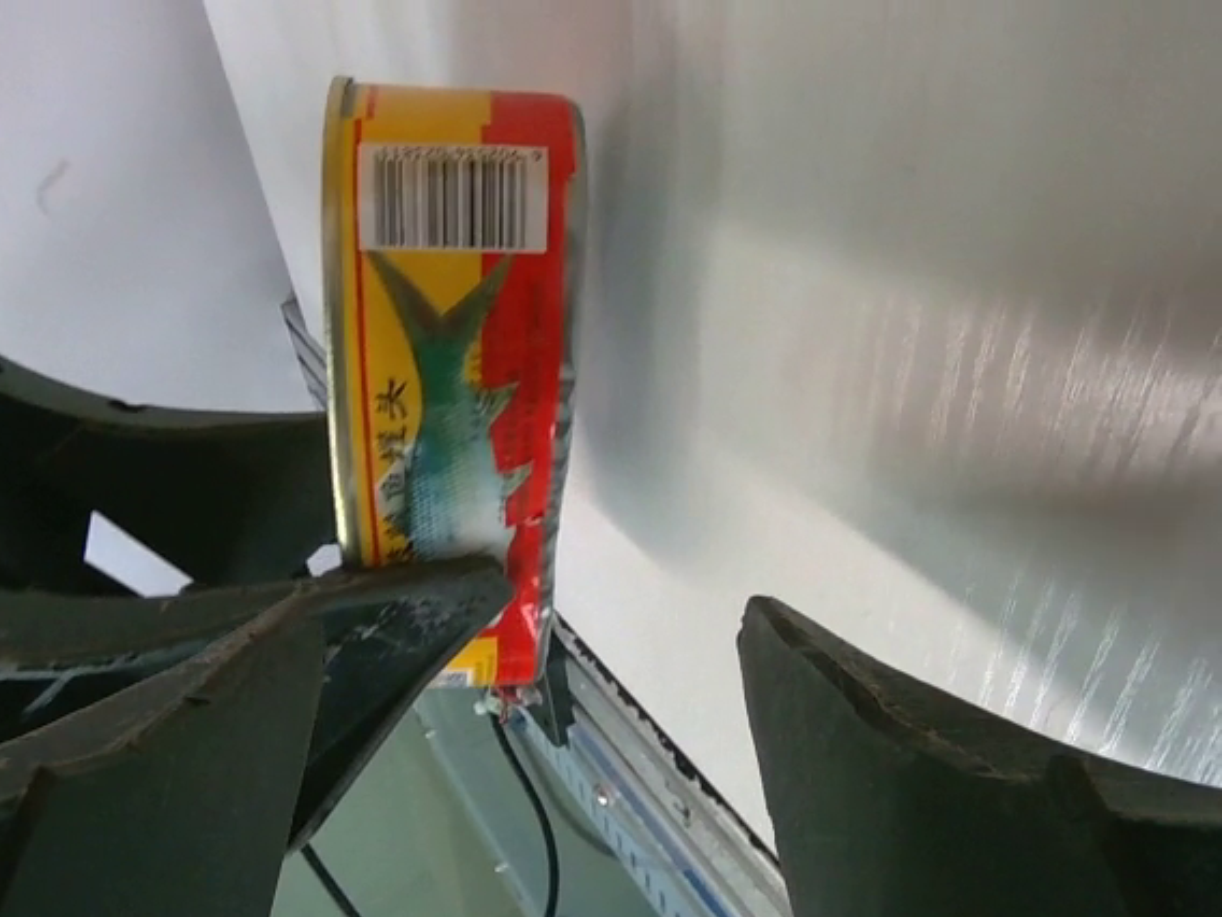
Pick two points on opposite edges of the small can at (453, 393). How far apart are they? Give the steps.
True size ≈ 12.4 cm
Edges: (453, 91), (453, 683)
Apparent size = 683 - 91 = 592 px
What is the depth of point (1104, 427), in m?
0.103
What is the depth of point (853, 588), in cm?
16.1
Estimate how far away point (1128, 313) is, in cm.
9.5
